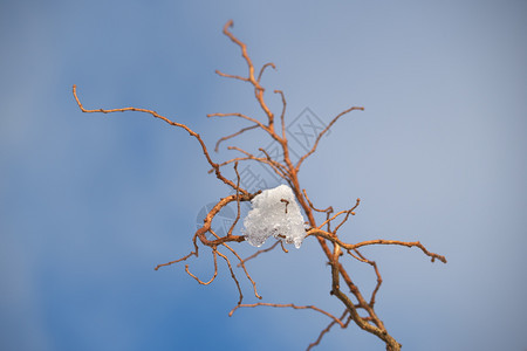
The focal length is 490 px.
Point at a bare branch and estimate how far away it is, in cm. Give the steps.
Pixel: (289, 305)
Opposite edges: (234, 307), (343, 323)
Apparent size = sqrt((343 - 234)^2 + (323 - 307)^2) = 110 px
True size: about 6.6 cm
Depth = focal length * true size / apparent size = 490 * 6.6 / 110 = 29.4 cm
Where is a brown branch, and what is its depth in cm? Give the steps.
Pixel: (168, 122)
Opposite edges: (73, 87), (246, 192)
Apparent size = sqrt((246 - 73)^2 + (192 - 87)^2) = 202 px
True size: about 12.1 cm
Depth = focal length * true size / apparent size = 490 * 12.1 / 202 = 29.4 cm
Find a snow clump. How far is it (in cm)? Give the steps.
Pixel: (274, 218)
Opposite edges: (243, 231), (299, 208)
Apparent size = sqrt((299 - 243)^2 + (231 - 208)^2) = 61 px
True size: about 3.5 cm
Depth = focal length * true size / apparent size = 490 * 3.5 / 61 = 28.1 cm
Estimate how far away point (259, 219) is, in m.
0.28
